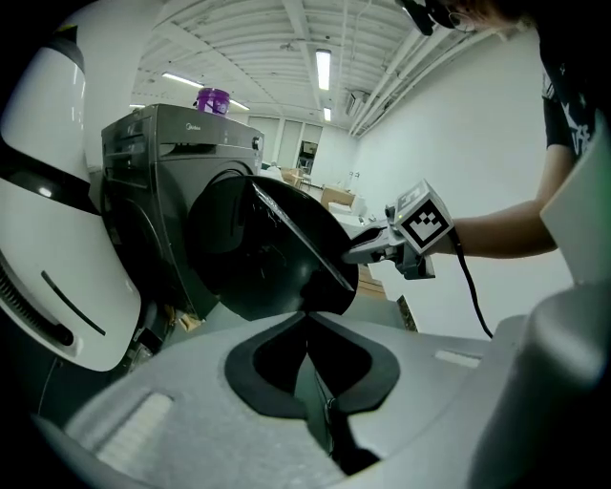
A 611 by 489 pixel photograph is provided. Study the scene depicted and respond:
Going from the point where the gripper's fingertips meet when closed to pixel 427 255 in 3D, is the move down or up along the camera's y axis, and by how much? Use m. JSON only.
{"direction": "up", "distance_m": 0.030}

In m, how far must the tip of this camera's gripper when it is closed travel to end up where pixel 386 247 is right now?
0.160

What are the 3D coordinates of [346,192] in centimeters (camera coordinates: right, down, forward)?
(86.0, -102.6, 281.1)

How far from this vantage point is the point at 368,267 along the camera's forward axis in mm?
1704

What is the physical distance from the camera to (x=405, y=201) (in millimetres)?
189

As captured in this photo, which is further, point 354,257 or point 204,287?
point 204,287

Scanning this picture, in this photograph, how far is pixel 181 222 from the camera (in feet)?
1.145

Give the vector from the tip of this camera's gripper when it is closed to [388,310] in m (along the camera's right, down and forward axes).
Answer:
(0.628, 0.468, 0.834)

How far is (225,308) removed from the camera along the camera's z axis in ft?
2.306

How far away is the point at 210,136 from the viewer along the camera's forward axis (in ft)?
1.049

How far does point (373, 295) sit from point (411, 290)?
0.328 meters

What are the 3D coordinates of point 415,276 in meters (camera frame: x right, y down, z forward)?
(0.204, 0.063, 0.221)

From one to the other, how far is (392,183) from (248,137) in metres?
1.871

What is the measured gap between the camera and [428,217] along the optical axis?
0.152 m

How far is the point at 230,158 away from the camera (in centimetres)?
45.0

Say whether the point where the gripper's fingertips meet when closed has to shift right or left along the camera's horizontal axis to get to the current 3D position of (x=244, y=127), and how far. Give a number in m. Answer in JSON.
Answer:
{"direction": "left", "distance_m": 0.239}

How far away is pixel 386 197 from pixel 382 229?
6.342 feet

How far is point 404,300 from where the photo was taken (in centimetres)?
94.5

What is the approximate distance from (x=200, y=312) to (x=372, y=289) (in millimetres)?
1322

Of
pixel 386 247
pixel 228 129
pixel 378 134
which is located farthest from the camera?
pixel 378 134

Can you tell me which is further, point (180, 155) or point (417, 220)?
point (180, 155)

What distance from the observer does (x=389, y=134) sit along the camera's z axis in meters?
2.025

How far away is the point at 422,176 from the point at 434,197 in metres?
1.501

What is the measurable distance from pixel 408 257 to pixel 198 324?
0.867m

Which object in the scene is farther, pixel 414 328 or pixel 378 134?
pixel 378 134

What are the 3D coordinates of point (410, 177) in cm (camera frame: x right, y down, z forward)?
(117.8, -72.7, 131.4)

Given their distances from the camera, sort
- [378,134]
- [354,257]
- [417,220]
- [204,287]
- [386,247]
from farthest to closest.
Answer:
[378,134] > [204,287] > [354,257] > [386,247] > [417,220]
